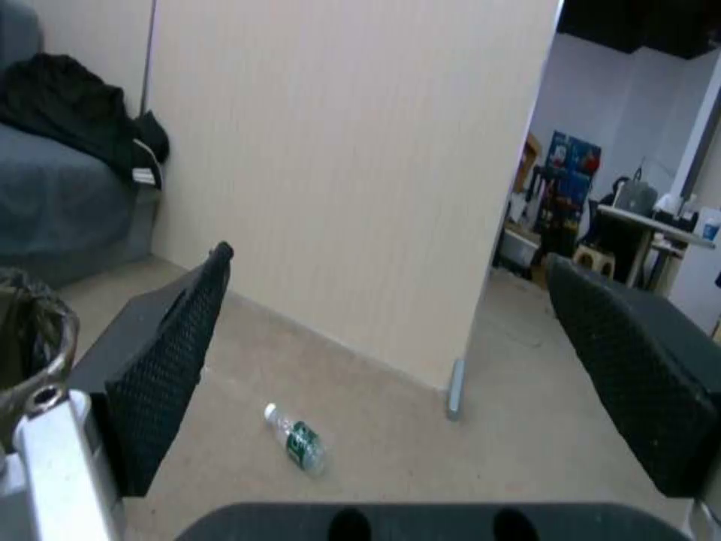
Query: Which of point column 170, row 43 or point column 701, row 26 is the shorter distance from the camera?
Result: Point column 170, row 43
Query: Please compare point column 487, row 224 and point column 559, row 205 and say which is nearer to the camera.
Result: Point column 487, row 224
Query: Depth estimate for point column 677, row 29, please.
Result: Approximately 6.01 m
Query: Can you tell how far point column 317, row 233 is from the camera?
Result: Approximately 1.30 m
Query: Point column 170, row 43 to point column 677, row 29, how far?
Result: Approximately 7.86 m
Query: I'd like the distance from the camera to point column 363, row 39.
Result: Approximately 1.18 m
